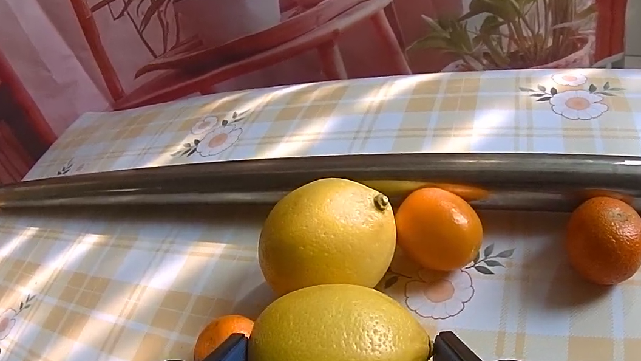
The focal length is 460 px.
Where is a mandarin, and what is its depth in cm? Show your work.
Location: (439, 229)
Edge pixels: (439, 186), (439, 271)
Apparent size = 271 - 186 = 85 px
Actual size ~ 3.7 cm
Depth = focal length * actual size / apparent size = 460 * 3.7 / 85 = 20.0 cm
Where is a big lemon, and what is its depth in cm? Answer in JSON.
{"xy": [340, 357], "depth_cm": 12.6}
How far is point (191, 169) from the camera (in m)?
0.28
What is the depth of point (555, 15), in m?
0.65
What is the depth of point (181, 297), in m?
0.24
